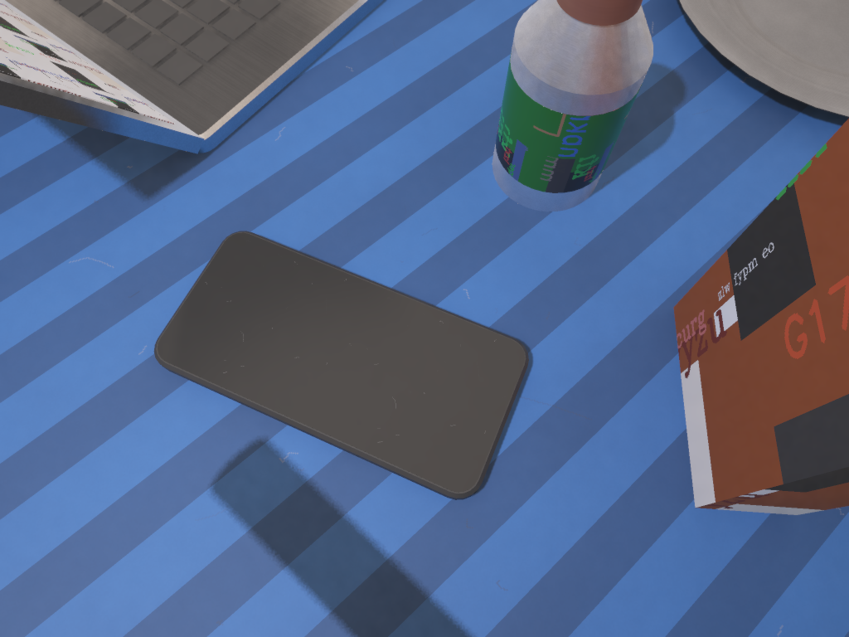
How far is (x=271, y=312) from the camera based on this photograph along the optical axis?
25.3 cm

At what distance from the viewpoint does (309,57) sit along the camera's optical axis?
12.35 inches

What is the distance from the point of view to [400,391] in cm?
24.0

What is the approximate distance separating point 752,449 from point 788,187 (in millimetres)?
82

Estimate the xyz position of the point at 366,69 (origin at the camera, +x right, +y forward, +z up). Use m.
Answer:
(-0.031, 0.319, 0.132)

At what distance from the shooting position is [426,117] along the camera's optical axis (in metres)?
0.31

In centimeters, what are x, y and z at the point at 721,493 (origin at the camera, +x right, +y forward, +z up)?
(10.4, 21.0, -6.1)

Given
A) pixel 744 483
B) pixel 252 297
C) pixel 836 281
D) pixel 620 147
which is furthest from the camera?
pixel 620 147

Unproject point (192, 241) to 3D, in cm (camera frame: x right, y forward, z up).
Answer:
(-10.6, 27.6, 3.5)

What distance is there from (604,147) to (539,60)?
5.1 cm

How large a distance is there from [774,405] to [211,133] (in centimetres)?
26.0

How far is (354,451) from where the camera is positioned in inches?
9.10

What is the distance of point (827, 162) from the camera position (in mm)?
164

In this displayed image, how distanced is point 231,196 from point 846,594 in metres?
0.30

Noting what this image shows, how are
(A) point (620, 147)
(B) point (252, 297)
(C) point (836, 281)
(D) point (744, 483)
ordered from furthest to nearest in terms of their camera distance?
(A) point (620, 147)
(B) point (252, 297)
(D) point (744, 483)
(C) point (836, 281)

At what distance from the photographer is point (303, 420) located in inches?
9.23

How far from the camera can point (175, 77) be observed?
0.979 ft

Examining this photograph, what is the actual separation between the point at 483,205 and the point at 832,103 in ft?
0.59

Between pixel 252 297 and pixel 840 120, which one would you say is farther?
pixel 840 120

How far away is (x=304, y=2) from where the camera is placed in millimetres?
321

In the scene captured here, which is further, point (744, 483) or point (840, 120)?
point (840, 120)

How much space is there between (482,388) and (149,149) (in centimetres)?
20.2
